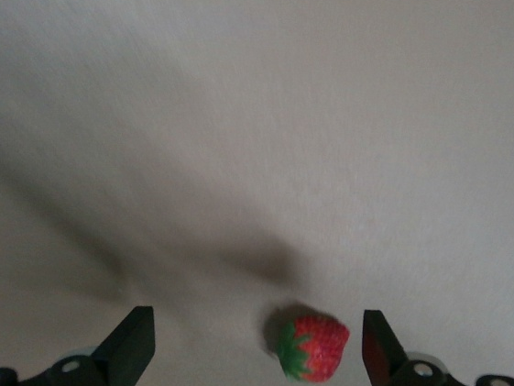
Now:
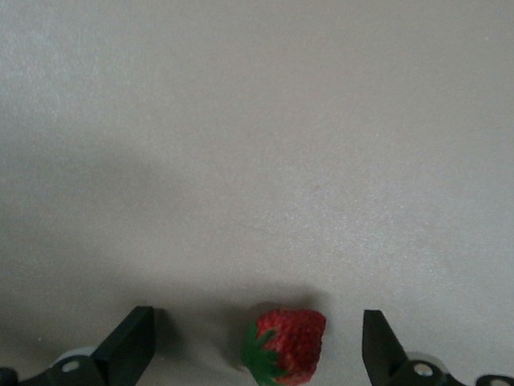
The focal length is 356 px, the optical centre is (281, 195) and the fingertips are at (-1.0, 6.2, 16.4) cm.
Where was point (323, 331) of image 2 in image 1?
[348, 344]
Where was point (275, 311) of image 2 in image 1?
[311, 318]
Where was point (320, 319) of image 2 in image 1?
[347, 334]
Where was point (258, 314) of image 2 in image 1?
[295, 315]
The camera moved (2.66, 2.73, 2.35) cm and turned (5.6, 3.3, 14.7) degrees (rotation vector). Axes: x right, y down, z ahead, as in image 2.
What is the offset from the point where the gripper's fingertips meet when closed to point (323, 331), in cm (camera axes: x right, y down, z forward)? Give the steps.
In image 1: (348, 344)
Lens distortion: small
Corrected for the turn = (348, 344) rotated by (-5.6, -3.3, -14.7) degrees = (371, 364)
Parallax in x = 371 - 323 = 48 px
Pixels from centre = 371 - 281 = 90 px
Depth = (focal length * move right - pixels from centre * move ahead) / parallax = (356 * 2.66 - 90 * 2.35) / 48 = (946.96 - 211.5) / 48 = 735.46 / 48 = 15.3 cm
Right of the camera = (x - centre x) * depth / focal length = (323 - 281) * 15.3 / 356 = 1.8 cm
Down from the camera = (y - centre y) * depth / focal length = (331 - 195) * 15.3 / 356 = 5.8 cm
Offset = (right, down, depth) - fingertips = (1.8, 5.8, 15.3) - (-1.0, 6.2, 16.4) = (2.8, -0.4, -1.1) cm
Between the fingers? maybe
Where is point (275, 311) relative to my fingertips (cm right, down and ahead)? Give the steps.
In image 1: (311, 318)
Lens distortion: small
Corrected for the turn = (311, 318) rotated by (-5.6, -3.3, -14.7) degrees = (327, 348)
Parallax in x = 327 - 275 = 52 px
Pixels from centre = 327 - 281 = 46 px
Depth = (focal length * move right - pixels from centre * move ahead) / parallax = (356 * 2.66 - 46 * 2.35) / 52 = (946.96 - 108.1) / 52 = 838.86 / 52 = 16.1 cm
Right of the camera = (x - centre x) * depth / focal length = (275 - 281) * 16.1 / 356 = -0.3 cm
Down from the camera = (y - centre y) * depth / focal length = (311 - 195) * 16.1 / 356 = 5.2 cm
Offset = (right, down, depth) - fingertips = (-0.3, 5.2, 16.1) - (-1.0, 6.2, 16.4) = (0.7, -1.0, -0.3) cm
Between the fingers? yes
